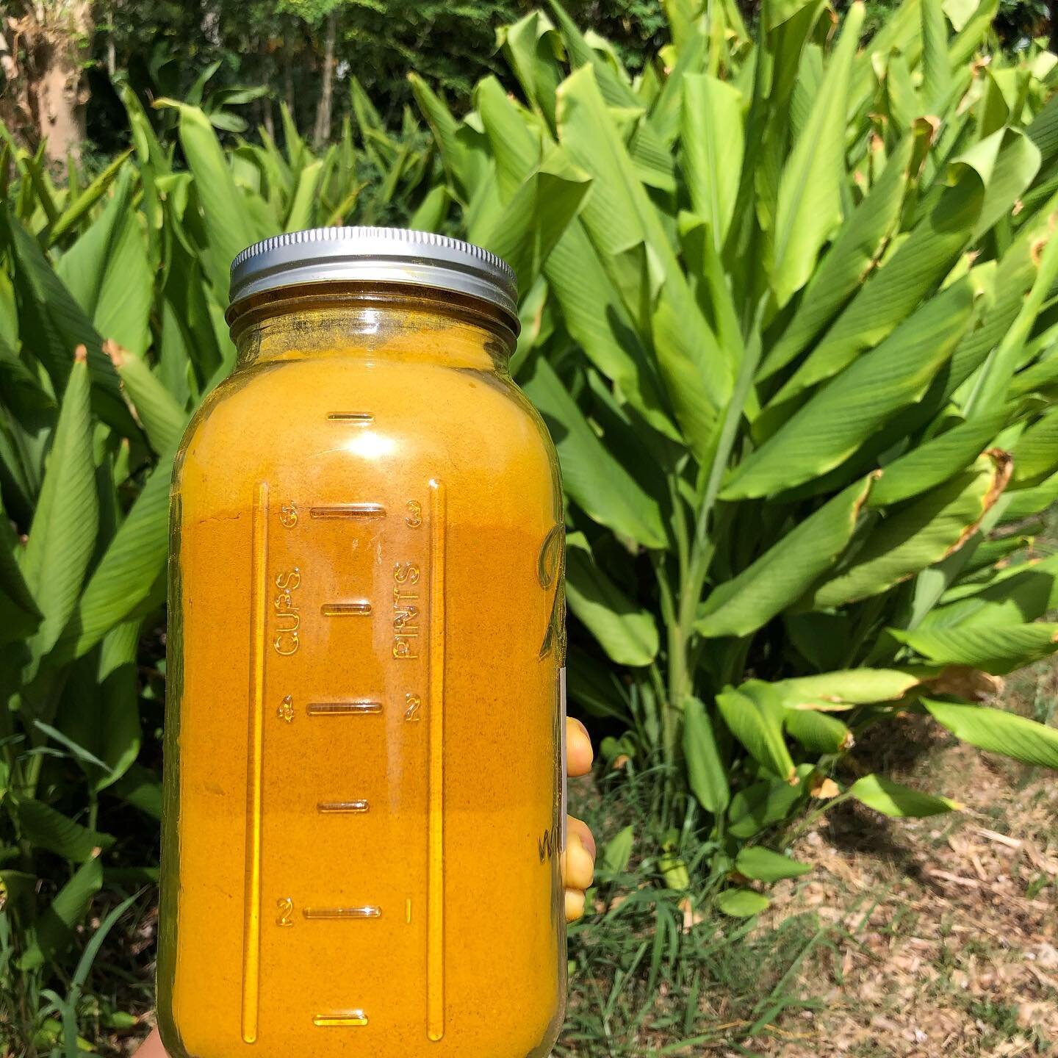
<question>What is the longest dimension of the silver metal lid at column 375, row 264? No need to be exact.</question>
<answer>Approx. 9 centimeters</answer>
